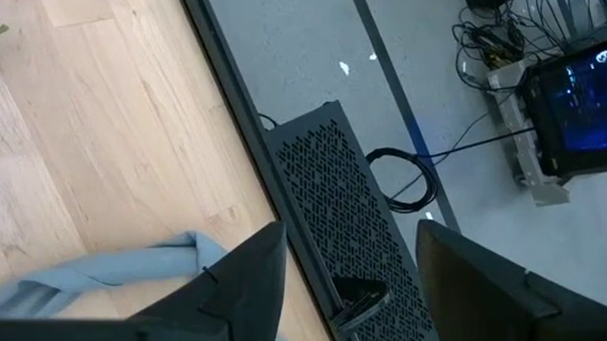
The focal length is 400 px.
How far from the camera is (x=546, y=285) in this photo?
0.067 m

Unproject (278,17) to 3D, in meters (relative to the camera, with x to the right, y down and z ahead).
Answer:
(-0.092, -0.577, 1.499)

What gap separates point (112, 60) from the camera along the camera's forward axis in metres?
0.344

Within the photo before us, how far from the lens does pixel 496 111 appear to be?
211.3 cm

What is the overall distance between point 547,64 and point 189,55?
201.5cm

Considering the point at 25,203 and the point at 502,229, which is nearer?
the point at 25,203

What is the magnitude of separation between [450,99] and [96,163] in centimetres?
187.5

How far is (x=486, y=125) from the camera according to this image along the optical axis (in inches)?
80.65

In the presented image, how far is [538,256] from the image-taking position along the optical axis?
83.28 inches

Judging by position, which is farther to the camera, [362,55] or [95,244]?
[362,55]

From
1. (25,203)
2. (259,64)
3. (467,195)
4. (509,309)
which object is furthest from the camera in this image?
(467,195)

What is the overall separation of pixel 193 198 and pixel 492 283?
12.70 inches

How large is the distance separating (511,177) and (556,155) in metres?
0.242

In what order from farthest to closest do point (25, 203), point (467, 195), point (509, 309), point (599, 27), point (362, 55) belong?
point (599, 27) → point (467, 195) → point (362, 55) → point (25, 203) → point (509, 309)

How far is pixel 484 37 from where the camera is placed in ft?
6.922

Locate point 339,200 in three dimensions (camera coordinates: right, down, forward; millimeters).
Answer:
(71, 59, 786)

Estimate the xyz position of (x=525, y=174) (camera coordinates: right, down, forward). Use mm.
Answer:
(1141, 22, 2010)

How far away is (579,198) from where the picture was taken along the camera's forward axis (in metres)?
2.421

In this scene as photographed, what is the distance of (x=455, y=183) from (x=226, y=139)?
167.6 centimetres

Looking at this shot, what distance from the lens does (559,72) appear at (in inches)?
72.74

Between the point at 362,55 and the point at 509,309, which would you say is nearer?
the point at 509,309

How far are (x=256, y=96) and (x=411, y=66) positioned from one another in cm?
82.3

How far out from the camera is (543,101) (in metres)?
1.925
